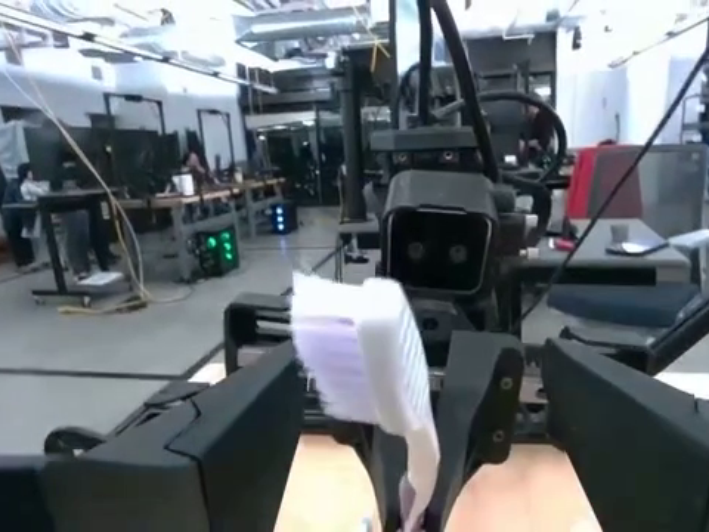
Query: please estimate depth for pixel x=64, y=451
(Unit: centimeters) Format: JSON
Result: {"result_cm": 53.7}
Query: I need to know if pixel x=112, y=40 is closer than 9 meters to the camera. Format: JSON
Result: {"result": true}
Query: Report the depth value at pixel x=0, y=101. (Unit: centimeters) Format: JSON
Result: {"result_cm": 525.2}
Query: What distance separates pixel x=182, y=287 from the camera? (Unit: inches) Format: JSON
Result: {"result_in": 183.3}
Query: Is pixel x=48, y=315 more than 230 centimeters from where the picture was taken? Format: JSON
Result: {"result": true}
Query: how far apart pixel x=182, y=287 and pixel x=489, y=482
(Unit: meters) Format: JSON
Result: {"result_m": 4.557}
